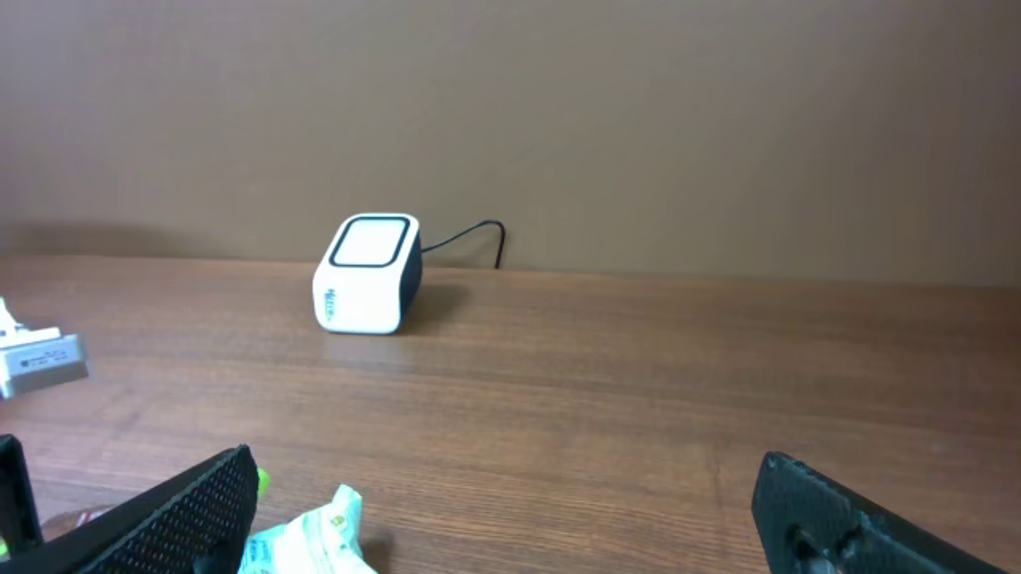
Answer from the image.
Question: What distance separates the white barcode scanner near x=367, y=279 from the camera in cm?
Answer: Approximately 49.2 centimeters.

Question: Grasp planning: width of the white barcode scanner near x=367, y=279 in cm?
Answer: Approximately 10.4 centimeters.

